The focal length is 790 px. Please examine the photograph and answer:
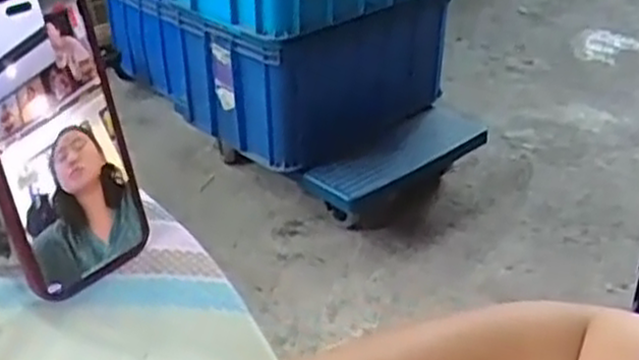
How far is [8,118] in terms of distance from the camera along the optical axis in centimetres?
38.3

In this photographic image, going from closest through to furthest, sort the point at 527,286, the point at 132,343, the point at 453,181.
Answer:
1. the point at 132,343
2. the point at 527,286
3. the point at 453,181

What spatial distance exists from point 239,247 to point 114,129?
56.10 inches

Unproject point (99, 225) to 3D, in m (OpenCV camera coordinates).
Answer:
(-0.122, 0.025, 0.435)

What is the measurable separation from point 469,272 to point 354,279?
0.281 meters

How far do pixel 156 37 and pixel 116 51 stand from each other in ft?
0.626

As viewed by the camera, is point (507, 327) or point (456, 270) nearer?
point (507, 327)

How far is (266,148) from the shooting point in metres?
1.810

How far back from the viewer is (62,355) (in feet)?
1.262

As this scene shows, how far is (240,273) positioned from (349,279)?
24.6 cm

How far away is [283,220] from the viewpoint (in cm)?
190.6

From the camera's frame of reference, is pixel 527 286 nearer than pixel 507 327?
No

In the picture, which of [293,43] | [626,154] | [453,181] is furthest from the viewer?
[626,154]

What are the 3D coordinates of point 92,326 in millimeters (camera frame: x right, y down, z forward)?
(-116, 75, 401)

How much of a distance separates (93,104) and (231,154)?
1672 mm

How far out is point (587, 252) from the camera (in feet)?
6.305

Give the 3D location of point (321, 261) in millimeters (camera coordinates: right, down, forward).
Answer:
(3, 185, 1788)

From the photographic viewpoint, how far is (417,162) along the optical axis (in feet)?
6.649

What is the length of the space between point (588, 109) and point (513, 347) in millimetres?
2361

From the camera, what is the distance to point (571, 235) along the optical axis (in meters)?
1.976

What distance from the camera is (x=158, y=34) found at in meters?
2.444

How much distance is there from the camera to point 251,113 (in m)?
1.790

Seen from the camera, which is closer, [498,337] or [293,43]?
[498,337]
